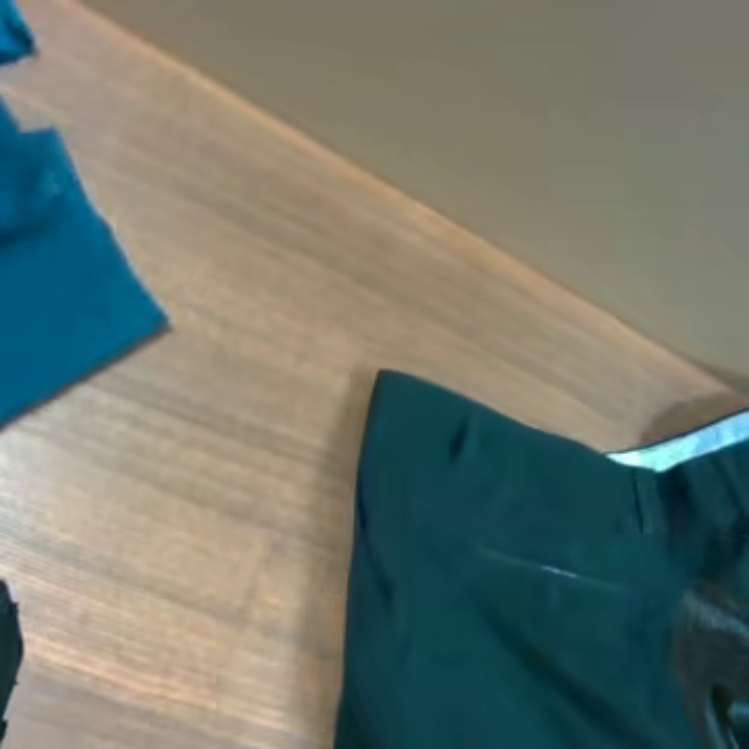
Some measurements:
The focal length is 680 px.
Q: If the gripper moves 60 centimeters in the direction it points, is it still short of the cloth at (537,541), or not?
A: no
Q: I'm aiming for the cloth at (537,541): left or right from here?
A: right
